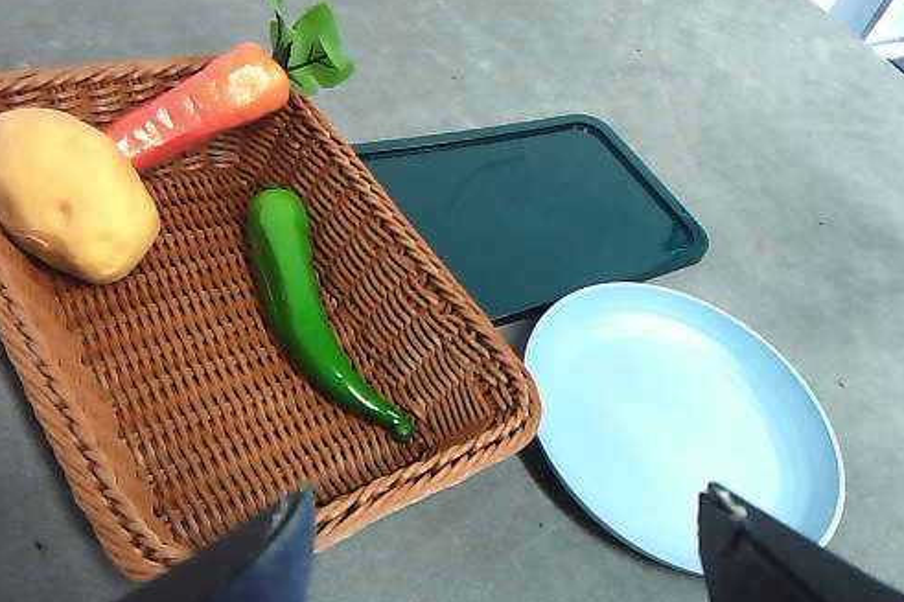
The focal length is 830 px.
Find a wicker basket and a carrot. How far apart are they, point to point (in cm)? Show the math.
Wicker basket: at (52, 393), depth ≈ 31.2 cm
Carrot: at (197, 104), depth ≈ 43.4 cm
Gap across the image ≈ 14.3 cm
Depth gap = 43.4 - 31.2 = 12.2 cm
Straight-line distance = √(gap across the image² + depth gap²) = √(14.3² + 12.2²) = 18.8 cm
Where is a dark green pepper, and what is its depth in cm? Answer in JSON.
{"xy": [306, 302], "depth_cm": 41.3}
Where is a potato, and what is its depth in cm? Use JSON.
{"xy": [59, 194], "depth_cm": 36.9}
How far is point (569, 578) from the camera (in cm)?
40.7
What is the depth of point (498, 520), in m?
0.414
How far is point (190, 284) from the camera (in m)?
0.429
